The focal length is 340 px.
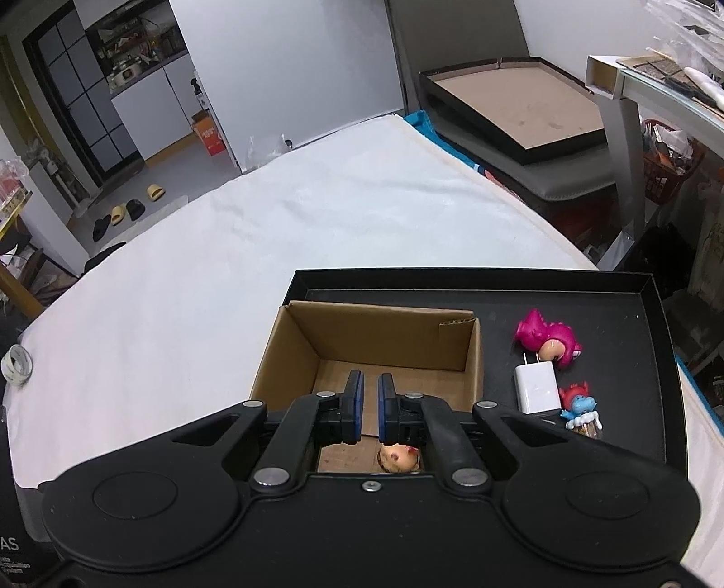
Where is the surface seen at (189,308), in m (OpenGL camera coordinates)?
(-0.269, -0.016, -0.445)

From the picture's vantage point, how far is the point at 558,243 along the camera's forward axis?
37.4cm

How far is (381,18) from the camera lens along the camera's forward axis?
1206 mm

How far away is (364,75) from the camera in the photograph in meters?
1.412

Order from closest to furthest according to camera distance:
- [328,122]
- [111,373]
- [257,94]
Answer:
[111,373]
[257,94]
[328,122]

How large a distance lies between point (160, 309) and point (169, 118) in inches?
97.42

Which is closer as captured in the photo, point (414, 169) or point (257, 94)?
point (414, 169)

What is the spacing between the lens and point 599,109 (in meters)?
0.287

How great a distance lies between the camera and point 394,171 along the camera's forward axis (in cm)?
53.4

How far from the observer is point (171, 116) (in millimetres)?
2025

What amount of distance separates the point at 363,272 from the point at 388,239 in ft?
0.315

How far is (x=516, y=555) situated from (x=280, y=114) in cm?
169.9

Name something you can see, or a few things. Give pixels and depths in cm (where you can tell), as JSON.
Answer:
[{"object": "box", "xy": [375, 334], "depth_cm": 28.4}, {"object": "framed board", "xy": [520, 108], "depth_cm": 60.1}, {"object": "pink dinosaur toy", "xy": [548, 341], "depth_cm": 27.7}, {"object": "tray", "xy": [634, 289], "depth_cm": 30.3}, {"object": "cluttered shelf", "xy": [655, 91]}, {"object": "white charger", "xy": [534, 388], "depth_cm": 26.7}]

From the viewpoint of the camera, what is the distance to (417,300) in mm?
366

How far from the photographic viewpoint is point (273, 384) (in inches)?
10.30

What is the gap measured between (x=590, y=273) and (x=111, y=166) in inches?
146.52

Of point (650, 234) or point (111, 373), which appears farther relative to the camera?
point (650, 234)

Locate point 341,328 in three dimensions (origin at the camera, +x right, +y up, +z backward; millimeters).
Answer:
(-26, -26, -287)
